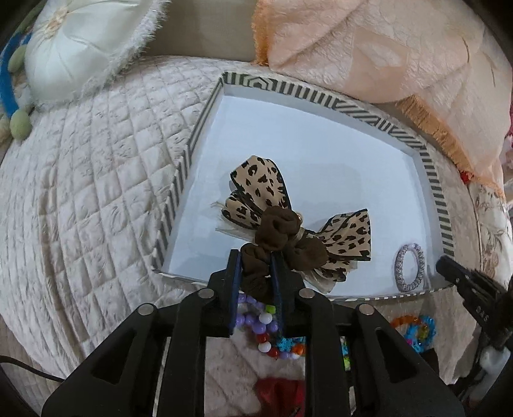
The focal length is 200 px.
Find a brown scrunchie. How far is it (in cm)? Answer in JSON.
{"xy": [280, 223], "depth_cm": 12.7}
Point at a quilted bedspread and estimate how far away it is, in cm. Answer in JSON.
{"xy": [84, 189], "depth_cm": 15.5}
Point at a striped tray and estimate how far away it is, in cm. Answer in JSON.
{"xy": [307, 99], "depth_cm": 21.8}
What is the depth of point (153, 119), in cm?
20.4
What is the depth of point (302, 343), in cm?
12.5
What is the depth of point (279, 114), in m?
0.223
